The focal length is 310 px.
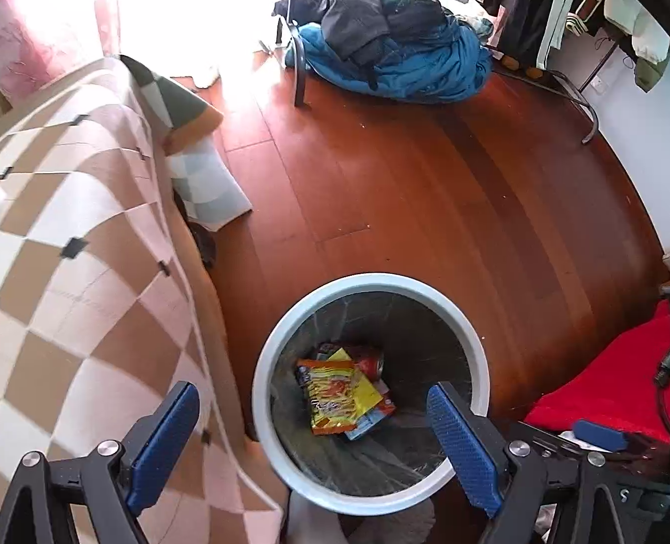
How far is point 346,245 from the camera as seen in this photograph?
24.72 inches

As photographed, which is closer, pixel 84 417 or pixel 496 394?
pixel 84 417

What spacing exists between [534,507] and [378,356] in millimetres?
432

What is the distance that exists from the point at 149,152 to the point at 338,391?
0.385 m

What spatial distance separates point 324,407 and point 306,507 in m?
0.151

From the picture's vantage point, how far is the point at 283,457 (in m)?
0.244

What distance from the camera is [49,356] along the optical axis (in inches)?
3.85

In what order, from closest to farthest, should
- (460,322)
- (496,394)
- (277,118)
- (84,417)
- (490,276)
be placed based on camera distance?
1. (84,417)
2. (460,322)
3. (496,394)
4. (490,276)
5. (277,118)

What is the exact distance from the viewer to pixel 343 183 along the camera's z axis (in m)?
0.681

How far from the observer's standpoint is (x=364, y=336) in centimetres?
46.4

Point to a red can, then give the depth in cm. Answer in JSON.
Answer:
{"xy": [369, 359], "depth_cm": 46.1}

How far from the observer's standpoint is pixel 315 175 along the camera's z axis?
67.9cm

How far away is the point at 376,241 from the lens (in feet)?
2.102

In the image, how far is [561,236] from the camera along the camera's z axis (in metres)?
0.754

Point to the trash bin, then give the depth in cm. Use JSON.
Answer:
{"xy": [479, 361], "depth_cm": 30.1}

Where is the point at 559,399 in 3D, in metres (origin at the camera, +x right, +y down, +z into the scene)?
(0.446, 0.233, 0.444)

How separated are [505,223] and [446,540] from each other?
2.541 feet

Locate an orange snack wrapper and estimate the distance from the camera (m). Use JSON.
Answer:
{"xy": [332, 399], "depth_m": 0.406}

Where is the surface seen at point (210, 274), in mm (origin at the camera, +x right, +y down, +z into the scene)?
(-242, 1, 568)

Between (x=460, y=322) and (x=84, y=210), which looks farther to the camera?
(x=460, y=322)
